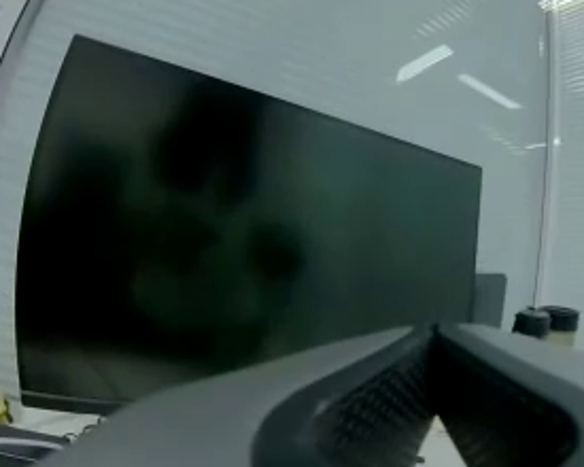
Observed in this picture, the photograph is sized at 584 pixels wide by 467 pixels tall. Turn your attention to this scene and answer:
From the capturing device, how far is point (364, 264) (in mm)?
412

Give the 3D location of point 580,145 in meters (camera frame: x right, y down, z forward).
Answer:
(0.812, -0.234, 0.638)

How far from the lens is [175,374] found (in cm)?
34.8

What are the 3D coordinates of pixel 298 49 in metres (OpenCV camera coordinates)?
(-0.006, -0.310, 0.507)

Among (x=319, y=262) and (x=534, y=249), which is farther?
(x=534, y=249)

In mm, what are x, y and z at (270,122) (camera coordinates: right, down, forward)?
(-28, -122, 357)

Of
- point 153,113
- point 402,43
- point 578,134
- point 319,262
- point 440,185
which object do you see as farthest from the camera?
point 578,134

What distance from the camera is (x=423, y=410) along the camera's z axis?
10.2 cm

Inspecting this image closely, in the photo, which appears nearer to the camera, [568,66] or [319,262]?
[319,262]

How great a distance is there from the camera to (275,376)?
83mm

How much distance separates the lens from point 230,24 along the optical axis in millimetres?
469

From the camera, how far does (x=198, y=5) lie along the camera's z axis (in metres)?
0.452

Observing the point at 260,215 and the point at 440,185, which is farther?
the point at 440,185

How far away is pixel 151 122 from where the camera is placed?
31.9 centimetres

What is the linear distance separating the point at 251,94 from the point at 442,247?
34.9cm

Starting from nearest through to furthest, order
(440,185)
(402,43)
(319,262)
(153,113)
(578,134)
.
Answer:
1. (153,113)
2. (319,262)
3. (440,185)
4. (402,43)
5. (578,134)

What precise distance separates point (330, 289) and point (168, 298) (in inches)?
7.01

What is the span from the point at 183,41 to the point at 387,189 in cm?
38.1

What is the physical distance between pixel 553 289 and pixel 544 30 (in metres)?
0.895

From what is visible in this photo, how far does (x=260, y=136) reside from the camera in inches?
13.97

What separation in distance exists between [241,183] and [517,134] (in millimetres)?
774

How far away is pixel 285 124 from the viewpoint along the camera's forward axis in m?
0.363

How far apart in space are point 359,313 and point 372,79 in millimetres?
426
